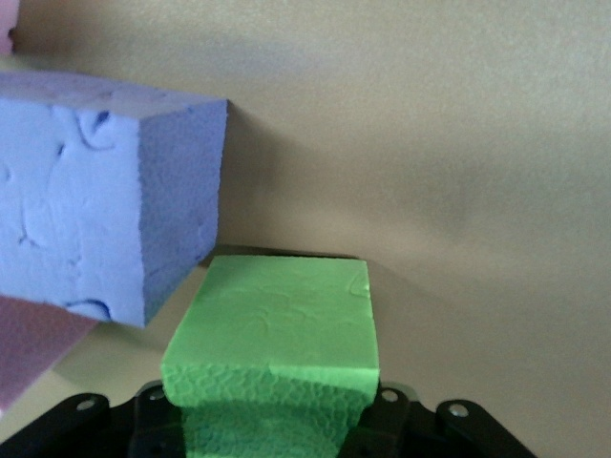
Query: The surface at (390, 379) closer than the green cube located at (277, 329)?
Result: no
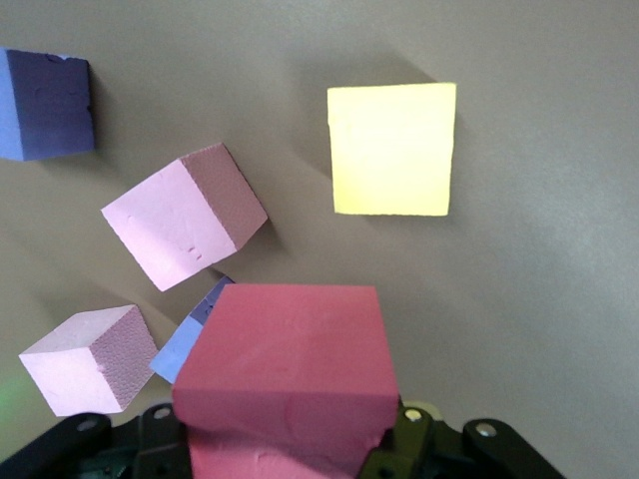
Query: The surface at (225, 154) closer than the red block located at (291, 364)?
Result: no
